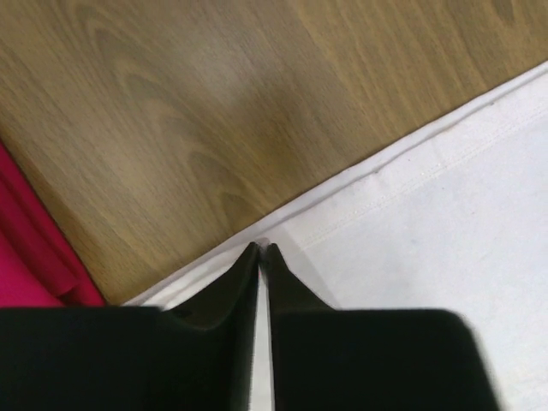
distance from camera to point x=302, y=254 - 18.6 cm
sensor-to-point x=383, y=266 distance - 19.2 cm
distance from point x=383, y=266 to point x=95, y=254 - 15.9 cm
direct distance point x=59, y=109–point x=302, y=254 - 14.1 cm
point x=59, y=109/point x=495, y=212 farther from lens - Point x=495, y=212
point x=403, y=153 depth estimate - 17.5 cm
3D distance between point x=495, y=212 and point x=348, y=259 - 8.7 cm
